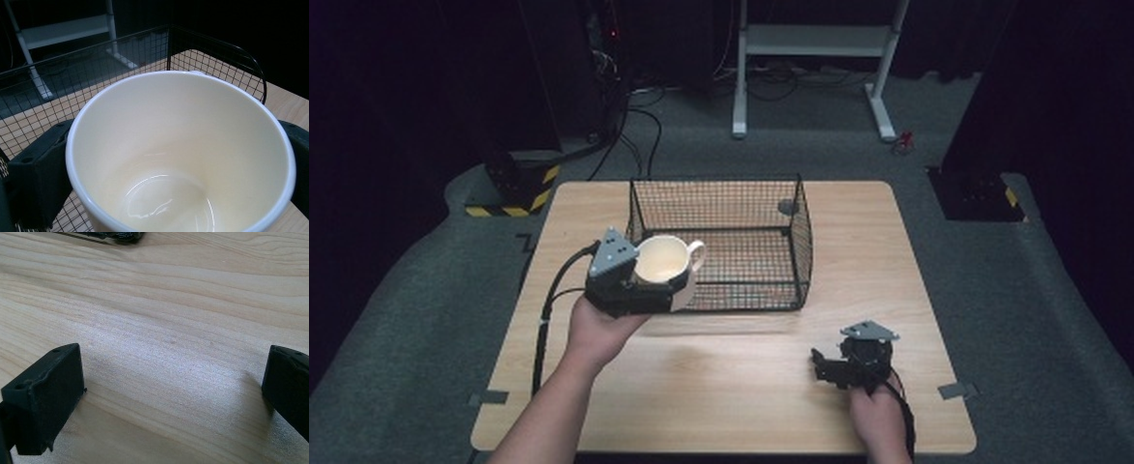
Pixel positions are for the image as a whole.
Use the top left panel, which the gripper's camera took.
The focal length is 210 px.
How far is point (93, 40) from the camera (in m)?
2.03
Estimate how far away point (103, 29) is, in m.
1.95
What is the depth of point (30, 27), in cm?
157.1
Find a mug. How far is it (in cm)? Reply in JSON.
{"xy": [178, 155], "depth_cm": 12.6}
